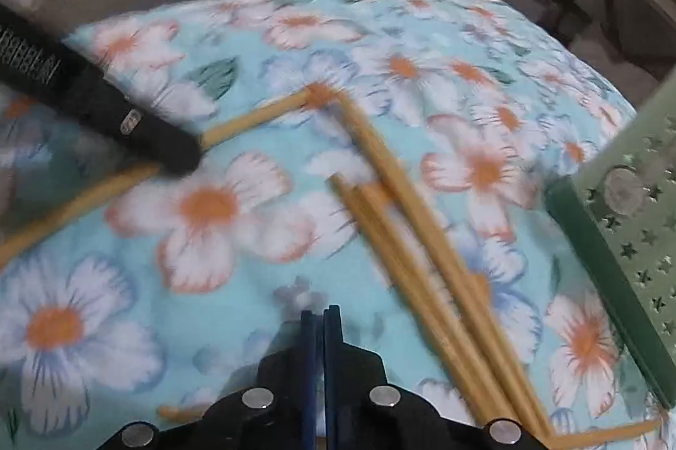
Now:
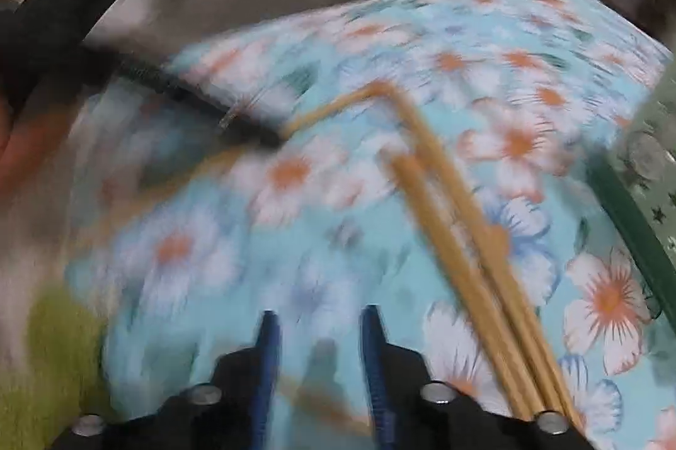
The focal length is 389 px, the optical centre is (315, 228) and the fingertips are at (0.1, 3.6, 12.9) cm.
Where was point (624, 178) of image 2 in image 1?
[593, 212]
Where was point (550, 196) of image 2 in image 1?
[522, 233]
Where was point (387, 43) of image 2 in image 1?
[327, 38]
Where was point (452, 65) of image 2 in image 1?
[405, 71]
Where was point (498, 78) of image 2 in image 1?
[454, 91]
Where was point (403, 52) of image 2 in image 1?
[347, 51]
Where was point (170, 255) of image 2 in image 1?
[54, 327]
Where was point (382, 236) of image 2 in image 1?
[352, 296]
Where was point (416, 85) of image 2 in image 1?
[365, 92]
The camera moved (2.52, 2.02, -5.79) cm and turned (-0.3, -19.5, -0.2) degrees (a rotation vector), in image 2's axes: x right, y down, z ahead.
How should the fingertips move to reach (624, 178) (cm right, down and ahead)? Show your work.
Match in image 1: (593, 212)
Lens distortion: large, but it has little effect on this depth
Corrected for the turn = (593, 212) rotated by (0.3, 19.5, 0.2) degrees = (872, 204)
Shift in x = 872 - 624 = 248 px
Pixels from centre = 872 - 315 = 557 px
Depth = (focal length · move right - pixels from centre · move ahead) / shift = (389 · 2.52 - 557 · (-5.79)) / 248 = (980.28 - (-3225.03)) / 248 = 4205.31 / 248 = 17.0 cm
Right of the camera ≈ 17.8 cm
Down from the camera ≈ -2.9 cm
Offset = (right, down, depth) - fingertips = (17.8, -2.9, 17.0) - (0.1, 3.6, 12.9) = (17.7, -6.5, 4.1) cm
Between the fingers? no
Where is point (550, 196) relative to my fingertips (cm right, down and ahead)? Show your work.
Match in image 1: (522, 233)
Lens distortion: large, but it has little effect on this depth
Corrected for the turn = (522, 233) rotated by (0.3, 19.5, 0.2) degrees = (740, 233)
Shift in x = 740 - 550 = 190 px
Pixels from centre = 740 - 315 = 425 px
Depth = (focal length · move right - pixels from centre · move ahead) / shift = (389 · 2.52 - 425 · (-5.79)) / 190 = (980.28 - (-2460.75)) / 190 = 3441.03 / 190 = 18.1 cm
Right of the camera ≈ 12.6 cm
Down from the camera ≈ -1.7 cm
Offset = (right, down, depth) - fingertips = (12.6, -1.7, 18.1) - (0.1, 3.6, 12.9) = (12.5, -5.3, 5.2) cm
Between the fingers? no
